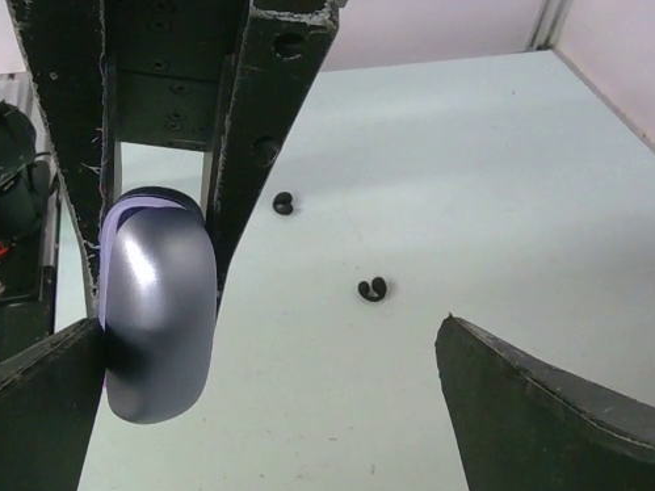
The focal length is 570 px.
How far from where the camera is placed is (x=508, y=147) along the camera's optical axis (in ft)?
2.349

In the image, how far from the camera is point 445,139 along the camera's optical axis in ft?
2.344

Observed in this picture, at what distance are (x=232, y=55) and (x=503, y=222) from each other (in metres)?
0.519

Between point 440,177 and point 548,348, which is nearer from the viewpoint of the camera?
point 548,348

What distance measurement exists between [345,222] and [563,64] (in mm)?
476

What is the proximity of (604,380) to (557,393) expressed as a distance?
1.508 ft

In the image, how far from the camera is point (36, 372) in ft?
0.326

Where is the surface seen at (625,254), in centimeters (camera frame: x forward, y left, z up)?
(60.8, -30.3, -0.9)

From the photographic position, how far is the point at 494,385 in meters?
0.115

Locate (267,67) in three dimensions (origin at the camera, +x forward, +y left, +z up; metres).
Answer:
(0.137, 0.015, 0.043)

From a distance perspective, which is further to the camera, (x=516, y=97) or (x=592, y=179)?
(x=516, y=97)

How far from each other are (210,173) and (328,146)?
0.540 meters

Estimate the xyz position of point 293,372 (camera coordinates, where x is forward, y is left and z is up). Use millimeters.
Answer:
(478, 30, -108)

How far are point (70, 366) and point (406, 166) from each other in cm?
58.8

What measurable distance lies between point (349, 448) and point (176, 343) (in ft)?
1.100

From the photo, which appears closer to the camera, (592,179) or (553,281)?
(553,281)

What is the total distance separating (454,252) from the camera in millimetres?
588

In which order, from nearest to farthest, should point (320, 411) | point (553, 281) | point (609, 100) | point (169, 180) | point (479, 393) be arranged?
1. point (479, 393)
2. point (320, 411)
3. point (553, 281)
4. point (169, 180)
5. point (609, 100)

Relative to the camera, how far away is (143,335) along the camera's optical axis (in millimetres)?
132

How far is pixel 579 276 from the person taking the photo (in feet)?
1.906

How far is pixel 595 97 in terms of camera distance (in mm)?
807

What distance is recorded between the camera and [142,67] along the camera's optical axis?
0.516 feet

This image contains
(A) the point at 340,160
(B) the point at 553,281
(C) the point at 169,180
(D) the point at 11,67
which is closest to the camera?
(B) the point at 553,281
